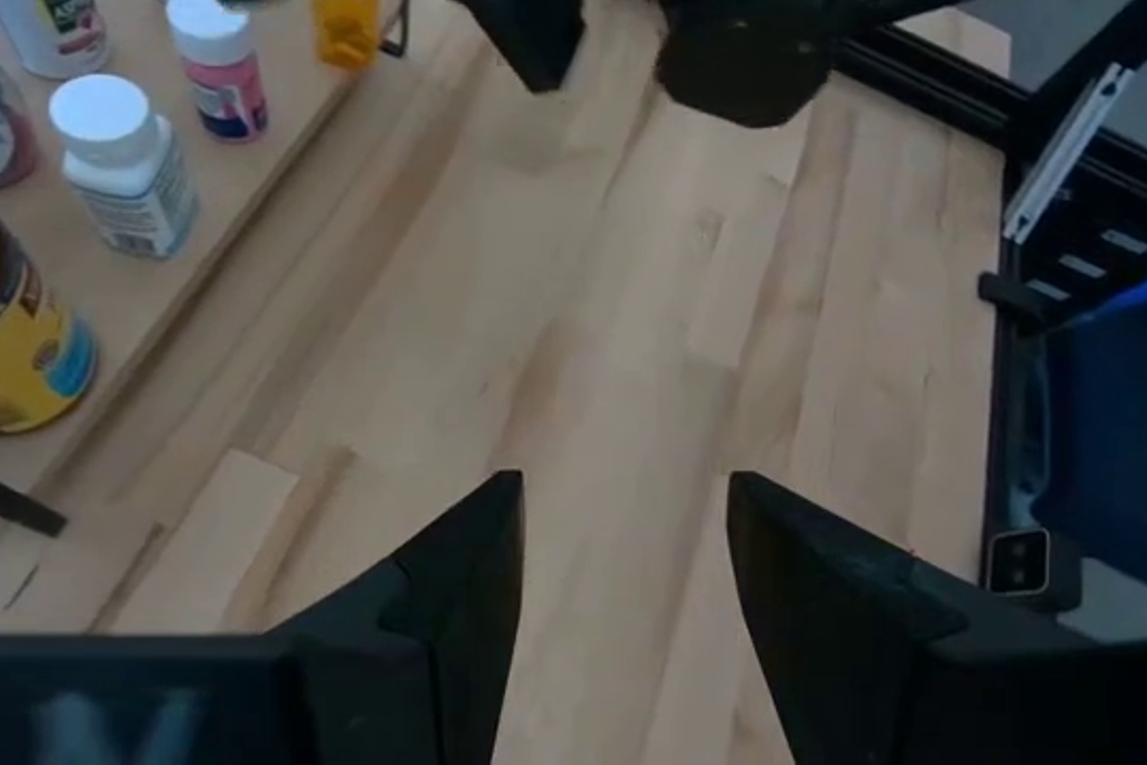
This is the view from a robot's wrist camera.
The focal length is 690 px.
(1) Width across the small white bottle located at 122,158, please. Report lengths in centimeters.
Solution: 5.1 centimeters
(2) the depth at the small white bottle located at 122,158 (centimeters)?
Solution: 31.1 centimeters
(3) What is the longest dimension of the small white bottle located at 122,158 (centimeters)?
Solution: 8.9 centimeters
